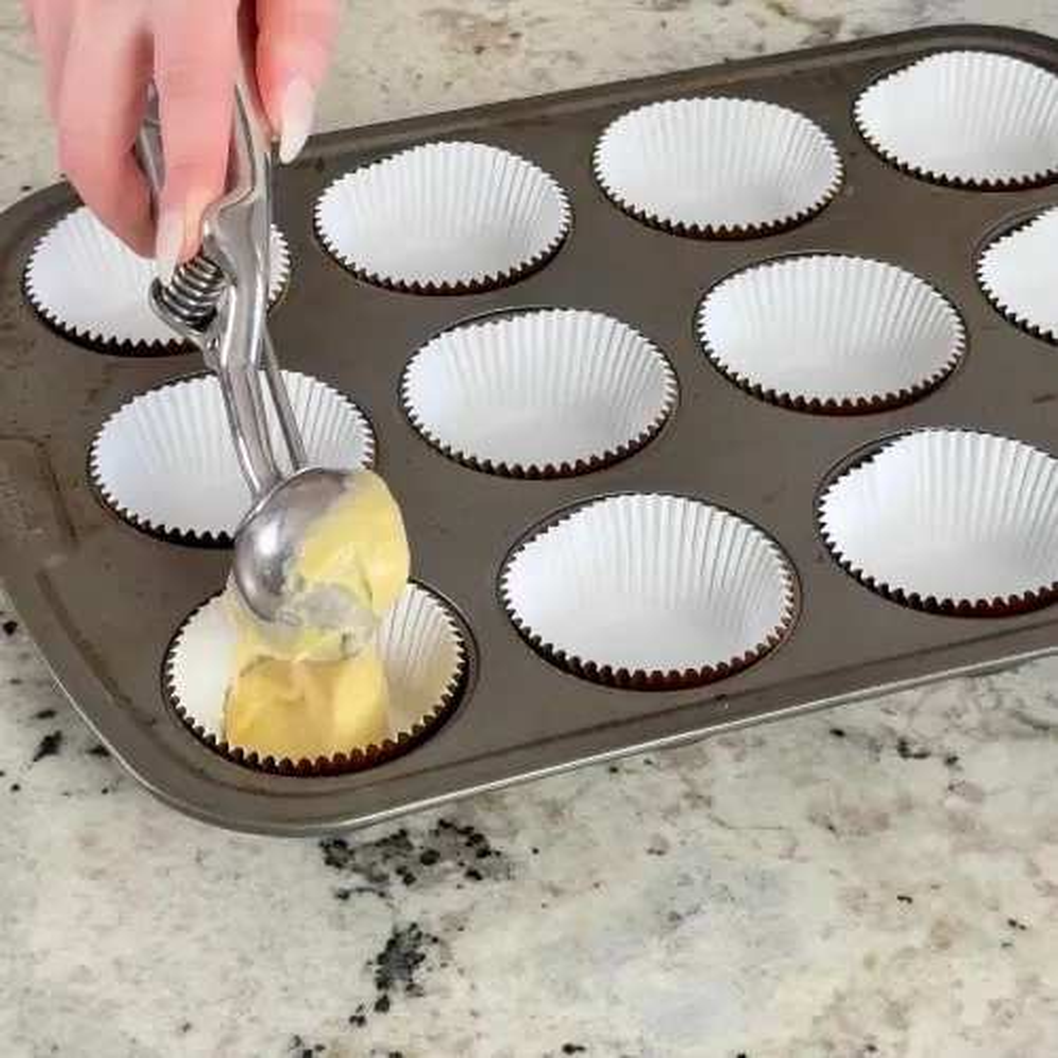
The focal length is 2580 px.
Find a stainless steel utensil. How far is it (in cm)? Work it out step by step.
Location: (252, 377)
Edge pixels: (240, 73), (299, 623)
Apparent size = √((299 − 240)² + (623 − 73)²) = 553 px
Actual size ≈ 13.0 cm
Distance from the camera = focal length × actual size ÷ apparent size = 2580 × 13.0 ÷ 553 = 60.7 cm
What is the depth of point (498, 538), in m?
0.693
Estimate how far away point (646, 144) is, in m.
0.843
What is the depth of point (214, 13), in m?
0.551
